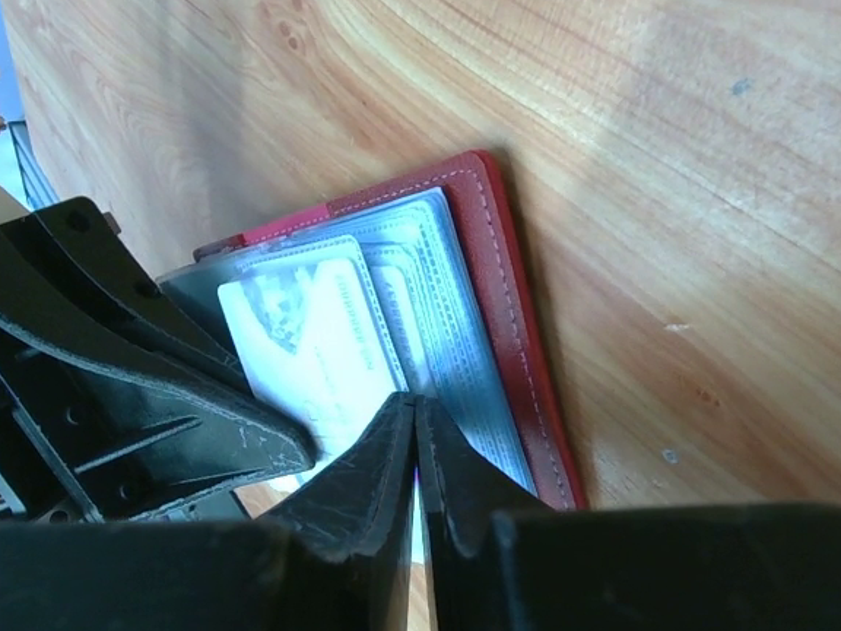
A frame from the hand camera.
The red cover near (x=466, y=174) right of the gripper? Answer yes or no.
Yes
Please estimate how far the red cover lies ahead of the gripper tips along its pointing axis.
Something like 0.9 inches.
